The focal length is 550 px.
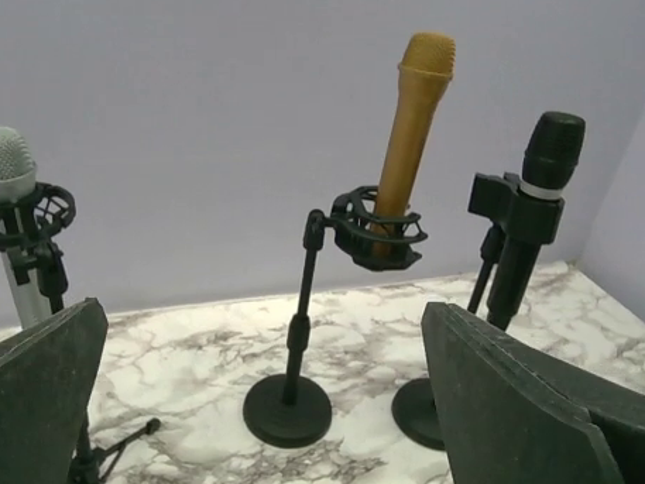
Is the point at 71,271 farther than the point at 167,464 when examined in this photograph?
Yes

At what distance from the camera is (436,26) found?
2.475ft

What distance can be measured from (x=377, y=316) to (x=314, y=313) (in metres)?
0.10

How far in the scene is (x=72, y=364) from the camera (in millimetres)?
124

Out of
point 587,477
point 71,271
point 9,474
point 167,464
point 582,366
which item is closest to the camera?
point 587,477

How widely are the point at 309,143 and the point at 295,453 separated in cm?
41.1

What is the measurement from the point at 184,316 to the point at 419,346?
35.3cm

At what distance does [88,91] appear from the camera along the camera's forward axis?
2.095ft

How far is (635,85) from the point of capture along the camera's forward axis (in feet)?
3.06

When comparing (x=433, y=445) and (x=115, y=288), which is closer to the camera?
(x=433, y=445)

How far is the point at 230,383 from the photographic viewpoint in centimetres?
71.3

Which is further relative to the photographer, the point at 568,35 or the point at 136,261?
the point at 568,35

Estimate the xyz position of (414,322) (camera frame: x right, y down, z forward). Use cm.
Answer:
(14.2, 12.6, 87.3)

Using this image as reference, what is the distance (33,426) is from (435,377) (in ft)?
0.30

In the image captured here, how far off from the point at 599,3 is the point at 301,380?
0.69 metres

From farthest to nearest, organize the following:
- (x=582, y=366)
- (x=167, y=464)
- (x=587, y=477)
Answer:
(x=582, y=366)
(x=167, y=464)
(x=587, y=477)

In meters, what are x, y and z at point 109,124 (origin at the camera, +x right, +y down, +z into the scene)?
(-0.263, -0.145, 0.668)

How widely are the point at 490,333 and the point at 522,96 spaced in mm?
832

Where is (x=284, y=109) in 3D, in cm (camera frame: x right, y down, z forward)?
(-5.2, -17.8, 74.1)

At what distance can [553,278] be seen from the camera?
3.410 ft

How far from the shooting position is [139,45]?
634 mm

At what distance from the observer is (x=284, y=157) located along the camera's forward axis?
0.78 metres

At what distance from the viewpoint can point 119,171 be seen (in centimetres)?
70.3
